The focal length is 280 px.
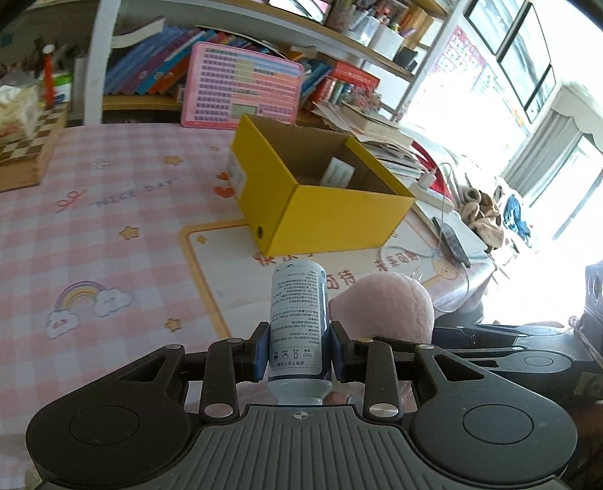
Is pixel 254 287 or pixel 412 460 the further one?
pixel 254 287

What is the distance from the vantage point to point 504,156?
7.832 feet

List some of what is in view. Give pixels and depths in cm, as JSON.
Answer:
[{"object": "small white bottle", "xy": [297, 324], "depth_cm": 13.1}, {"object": "pink checked worktop", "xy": [94, 226], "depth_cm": 29.4}]

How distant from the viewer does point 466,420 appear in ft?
0.164

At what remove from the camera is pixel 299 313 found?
13.5cm

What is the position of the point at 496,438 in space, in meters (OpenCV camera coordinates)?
(0.043, 0.040, 0.042)

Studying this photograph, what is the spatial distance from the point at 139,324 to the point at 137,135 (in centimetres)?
43.7

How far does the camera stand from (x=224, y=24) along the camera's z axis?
1.930 feet

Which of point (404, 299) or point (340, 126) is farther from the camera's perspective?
point (340, 126)

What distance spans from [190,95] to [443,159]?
1435mm

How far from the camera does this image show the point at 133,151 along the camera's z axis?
1.417 feet

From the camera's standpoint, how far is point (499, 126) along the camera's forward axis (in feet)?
6.105

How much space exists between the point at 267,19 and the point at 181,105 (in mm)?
347

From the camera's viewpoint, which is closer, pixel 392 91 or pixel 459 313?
pixel 459 313

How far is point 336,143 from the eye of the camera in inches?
21.31

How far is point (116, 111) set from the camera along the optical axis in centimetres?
50.7

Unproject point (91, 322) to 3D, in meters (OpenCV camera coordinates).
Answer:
(-0.212, 0.063, 0.220)

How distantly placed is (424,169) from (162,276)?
2.752 feet
